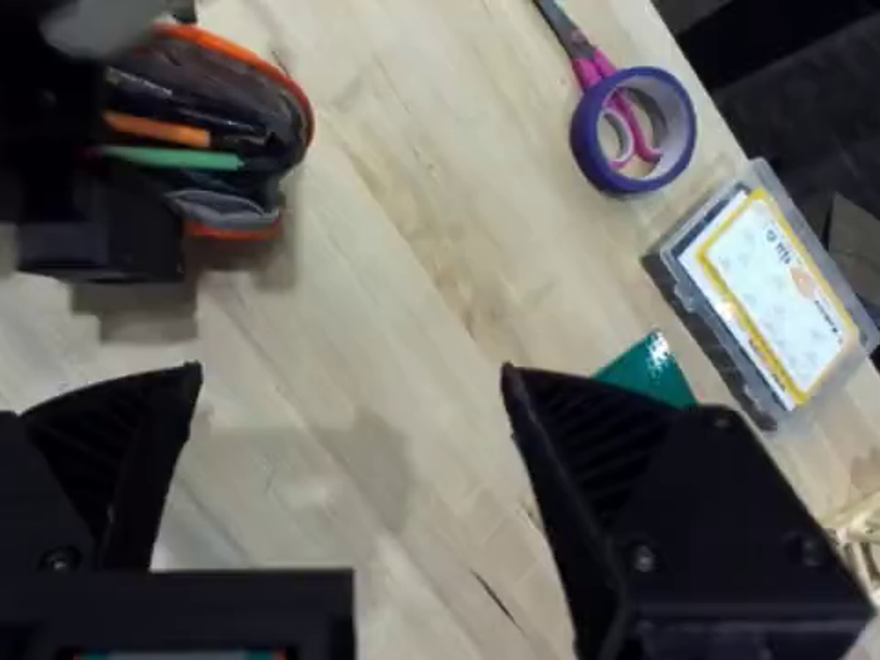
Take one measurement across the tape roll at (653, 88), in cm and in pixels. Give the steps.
Actual span ≈ 10.4 cm
Edges: (570, 138), (695, 122)
Apparent span = √((695 − 570)² + (138 − 122)²) = 126 px
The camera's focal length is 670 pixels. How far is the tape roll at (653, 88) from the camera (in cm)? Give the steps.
Depth = focal length × actual span ÷ apparent span = 670 × 10.4 ÷ 126 = 55.3 cm
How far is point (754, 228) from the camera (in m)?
0.54
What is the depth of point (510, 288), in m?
0.52
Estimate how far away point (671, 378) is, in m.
0.55
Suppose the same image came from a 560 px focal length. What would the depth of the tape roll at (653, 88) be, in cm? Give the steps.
Depth = focal length × actual span ÷ apparent span = 560 × 10.4 ÷ 126 = 46.2 cm
